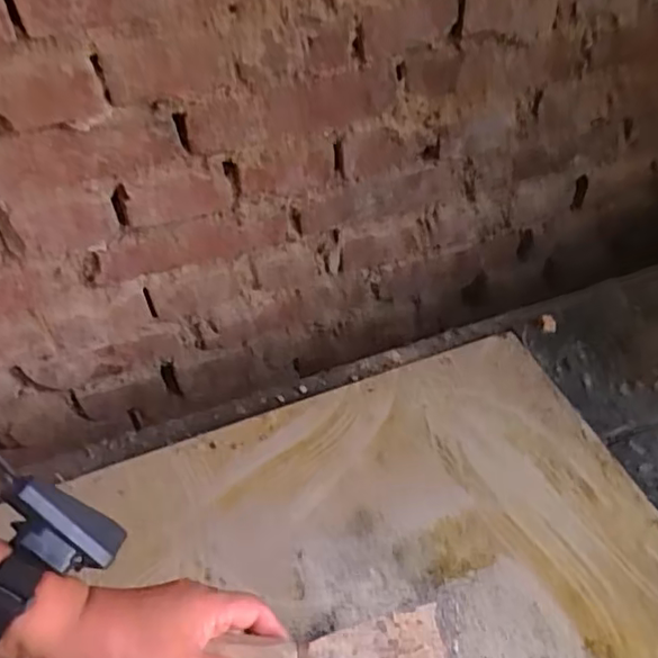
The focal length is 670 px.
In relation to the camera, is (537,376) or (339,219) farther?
(339,219)

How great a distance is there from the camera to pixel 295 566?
23.07 inches

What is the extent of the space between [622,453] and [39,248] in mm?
646

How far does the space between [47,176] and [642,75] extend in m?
0.69

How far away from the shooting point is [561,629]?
0.53 metres

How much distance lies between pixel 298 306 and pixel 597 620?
0.57 metres

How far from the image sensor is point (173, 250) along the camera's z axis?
0.84 metres

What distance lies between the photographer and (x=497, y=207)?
1013mm

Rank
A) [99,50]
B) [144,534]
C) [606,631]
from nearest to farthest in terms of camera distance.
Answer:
[606,631]
[144,534]
[99,50]

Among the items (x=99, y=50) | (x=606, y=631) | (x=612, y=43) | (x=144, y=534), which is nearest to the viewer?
(x=606, y=631)

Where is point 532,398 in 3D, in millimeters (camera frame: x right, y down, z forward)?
(218, 79, 704)

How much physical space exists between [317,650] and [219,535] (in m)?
0.20

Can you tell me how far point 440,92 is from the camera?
32.80 inches

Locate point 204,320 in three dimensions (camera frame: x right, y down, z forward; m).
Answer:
(-0.160, -0.001, 0.912)

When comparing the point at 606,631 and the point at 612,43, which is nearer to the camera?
the point at 606,631

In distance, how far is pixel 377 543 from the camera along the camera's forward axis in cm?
59.7

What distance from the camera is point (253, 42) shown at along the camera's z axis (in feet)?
2.35

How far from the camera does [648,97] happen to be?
90.1cm

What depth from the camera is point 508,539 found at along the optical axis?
59.8 cm

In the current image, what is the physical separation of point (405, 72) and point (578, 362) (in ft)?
1.21

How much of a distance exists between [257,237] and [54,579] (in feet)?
1.78

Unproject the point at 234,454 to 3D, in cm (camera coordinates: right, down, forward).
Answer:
(-9.5, 13.2, 67.5)
